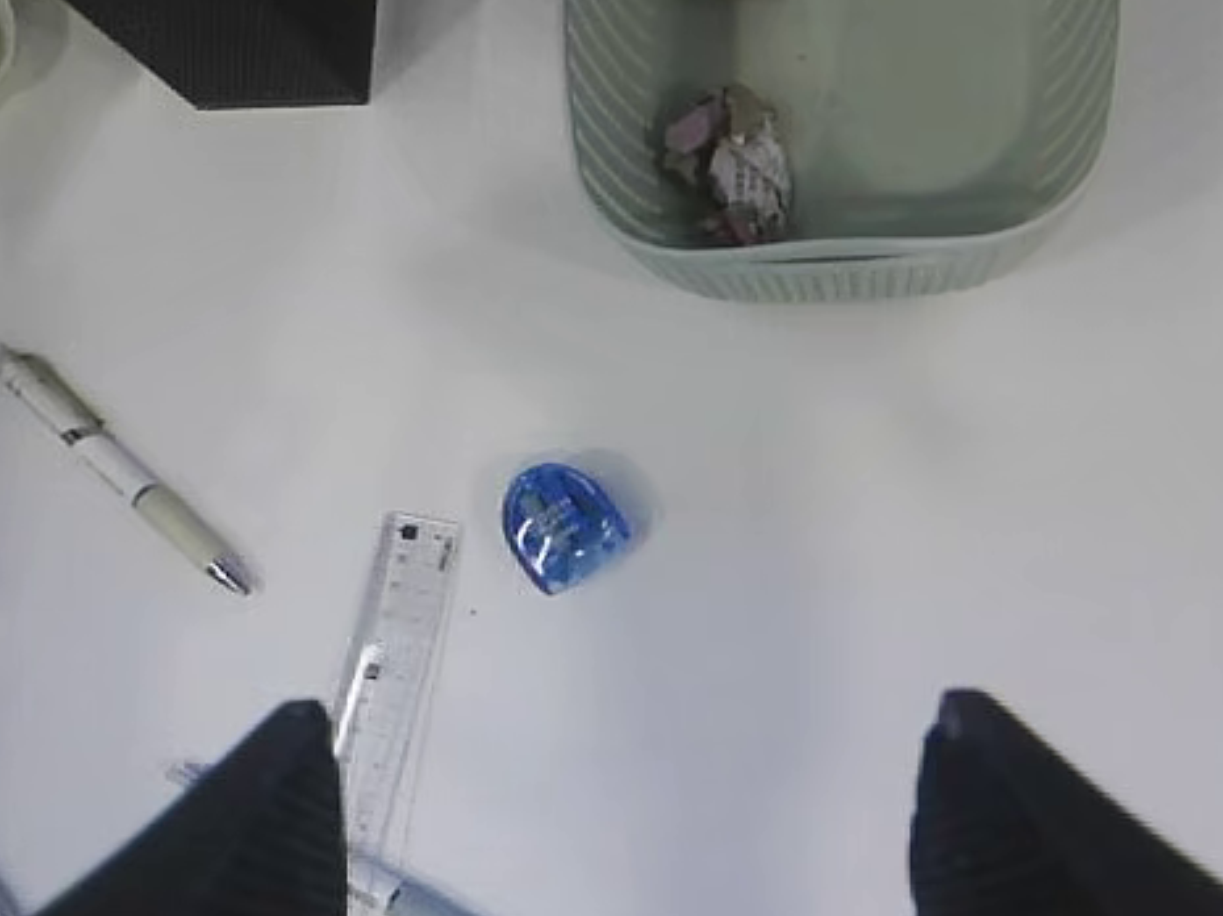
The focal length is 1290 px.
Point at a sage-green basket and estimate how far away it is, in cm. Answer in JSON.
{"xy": [932, 38], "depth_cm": 44.5}
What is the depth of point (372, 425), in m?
0.47
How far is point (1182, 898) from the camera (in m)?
0.08
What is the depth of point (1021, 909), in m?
0.09
